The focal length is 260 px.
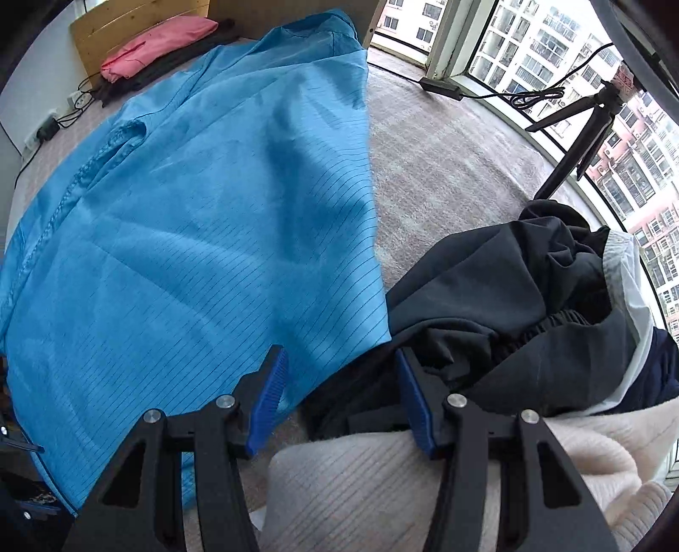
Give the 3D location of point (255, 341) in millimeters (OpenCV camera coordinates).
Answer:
(-48, 33, 141)

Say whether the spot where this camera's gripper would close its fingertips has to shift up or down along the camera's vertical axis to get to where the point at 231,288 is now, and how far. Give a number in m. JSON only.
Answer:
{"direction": "up", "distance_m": 0.033}

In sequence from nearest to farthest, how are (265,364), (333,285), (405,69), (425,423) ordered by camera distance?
(425,423) → (265,364) → (333,285) → (405,69)

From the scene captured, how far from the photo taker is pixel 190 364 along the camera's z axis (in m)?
0.13

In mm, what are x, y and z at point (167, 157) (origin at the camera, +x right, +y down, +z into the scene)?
(-163, -119, 185)

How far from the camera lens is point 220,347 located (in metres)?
0.14

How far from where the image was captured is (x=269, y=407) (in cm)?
8.5

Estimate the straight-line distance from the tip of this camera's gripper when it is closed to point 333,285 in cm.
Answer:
3.6

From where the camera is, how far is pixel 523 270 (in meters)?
0.13

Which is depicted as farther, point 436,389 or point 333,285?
point 333,285

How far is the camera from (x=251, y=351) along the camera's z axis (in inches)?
5.47

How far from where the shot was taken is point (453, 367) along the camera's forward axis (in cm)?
11.7

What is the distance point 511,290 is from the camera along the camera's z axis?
0.13 m

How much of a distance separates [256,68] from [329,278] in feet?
1.02

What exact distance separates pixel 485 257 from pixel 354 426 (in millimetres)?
125

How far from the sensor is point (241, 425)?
0.07m

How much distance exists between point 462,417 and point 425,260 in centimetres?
12.3

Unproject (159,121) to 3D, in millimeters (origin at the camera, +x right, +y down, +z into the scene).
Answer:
(-196, -176, 191)

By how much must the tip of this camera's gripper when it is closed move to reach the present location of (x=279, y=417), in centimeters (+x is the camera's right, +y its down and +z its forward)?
(-3.5, 3.9, 0.1)

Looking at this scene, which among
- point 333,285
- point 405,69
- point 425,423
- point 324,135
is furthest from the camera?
point 405,69

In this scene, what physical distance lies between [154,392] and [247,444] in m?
0.11

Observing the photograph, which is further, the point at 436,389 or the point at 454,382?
the point at 454,382

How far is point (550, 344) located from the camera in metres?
0.11

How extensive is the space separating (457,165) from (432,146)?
0.03 meters

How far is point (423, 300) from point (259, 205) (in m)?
0.13

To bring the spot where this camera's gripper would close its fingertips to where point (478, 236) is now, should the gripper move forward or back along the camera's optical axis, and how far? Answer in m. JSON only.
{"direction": "forward", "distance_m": 0.045}
